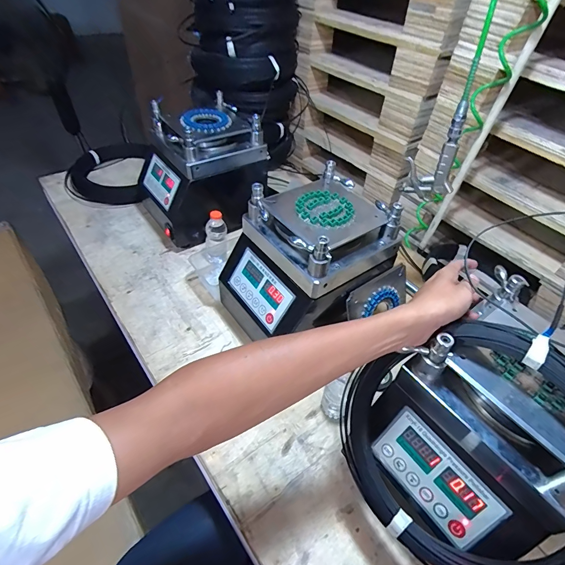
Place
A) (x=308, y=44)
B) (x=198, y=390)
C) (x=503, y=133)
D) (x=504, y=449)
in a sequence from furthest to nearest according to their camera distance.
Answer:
1. (x=308, y=44)
2. (x=503, y=133)
3. (x=504, y=449)
4. (x=198, y=390)

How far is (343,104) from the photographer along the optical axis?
3.854 ft

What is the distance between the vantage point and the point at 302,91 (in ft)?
3.995

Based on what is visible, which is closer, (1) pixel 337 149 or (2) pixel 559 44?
(2) pixel 559 44

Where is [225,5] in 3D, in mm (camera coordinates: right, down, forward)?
(-152, -752, 938)

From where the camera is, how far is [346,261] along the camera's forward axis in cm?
57.0

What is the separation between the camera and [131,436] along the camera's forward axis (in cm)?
25.8

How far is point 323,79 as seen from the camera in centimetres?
121.9

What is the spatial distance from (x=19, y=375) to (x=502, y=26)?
1.303 meters

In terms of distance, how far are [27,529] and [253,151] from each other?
822mm

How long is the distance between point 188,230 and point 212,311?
335 millimetres

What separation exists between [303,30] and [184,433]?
125.3 cm

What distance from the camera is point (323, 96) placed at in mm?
1214

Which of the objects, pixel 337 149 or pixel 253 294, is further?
pixel 337 149

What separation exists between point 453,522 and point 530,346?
0.774 feet

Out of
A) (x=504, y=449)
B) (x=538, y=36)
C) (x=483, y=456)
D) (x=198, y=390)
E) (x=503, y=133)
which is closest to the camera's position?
(x=198, y=390)

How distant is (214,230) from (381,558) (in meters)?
0.713

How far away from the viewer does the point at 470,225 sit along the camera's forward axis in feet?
3.048

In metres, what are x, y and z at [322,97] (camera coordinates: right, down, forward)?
(0.144, -0.661, 1.215)

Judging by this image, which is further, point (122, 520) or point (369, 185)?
point (369, 185)

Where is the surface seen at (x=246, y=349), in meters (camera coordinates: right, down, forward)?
(-0.034, 0.064, 0.325)

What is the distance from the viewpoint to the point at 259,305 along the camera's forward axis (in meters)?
0.639

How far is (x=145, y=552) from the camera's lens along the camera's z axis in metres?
0.532
